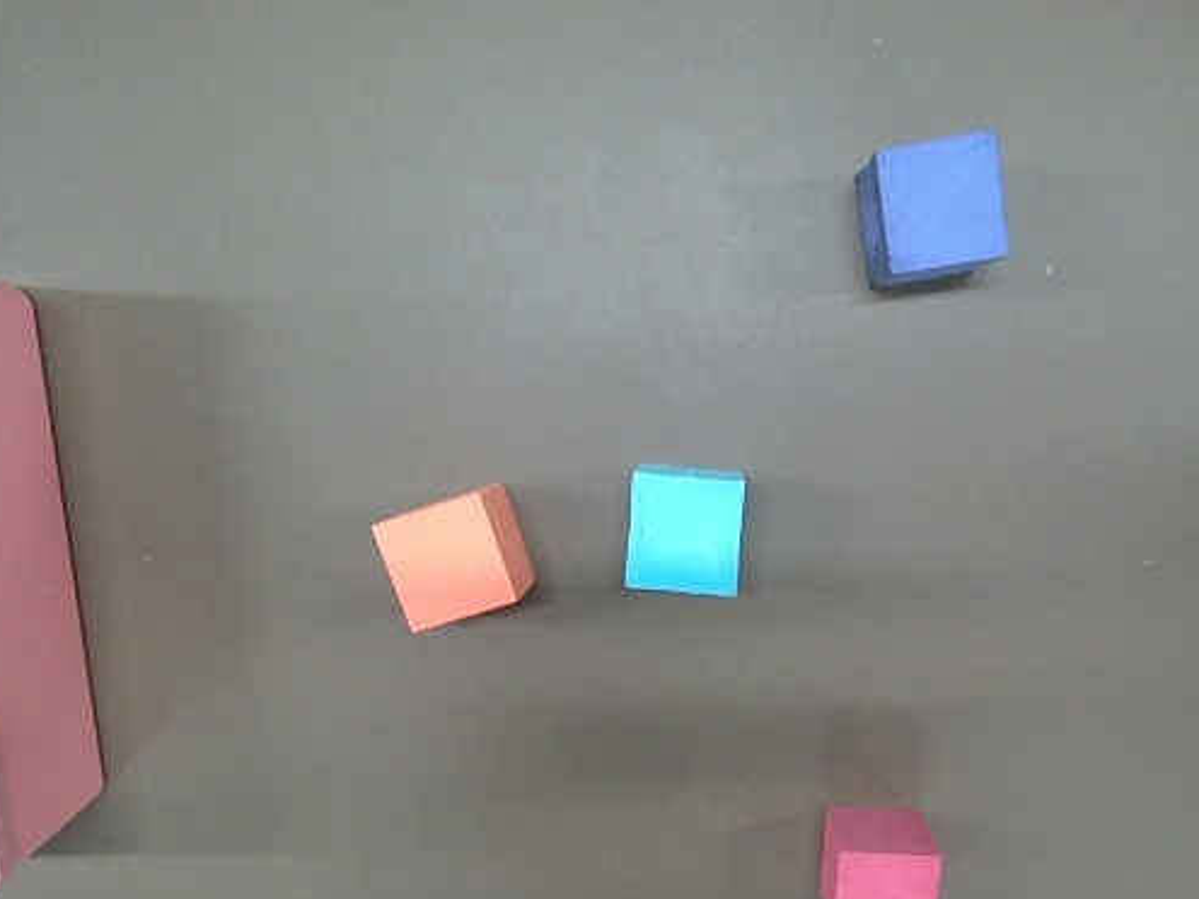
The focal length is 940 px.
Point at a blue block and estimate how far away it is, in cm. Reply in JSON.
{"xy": [931, 194], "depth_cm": 45.0}
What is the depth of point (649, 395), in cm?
52.7
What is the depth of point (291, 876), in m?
0.589
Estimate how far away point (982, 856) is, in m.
0.590
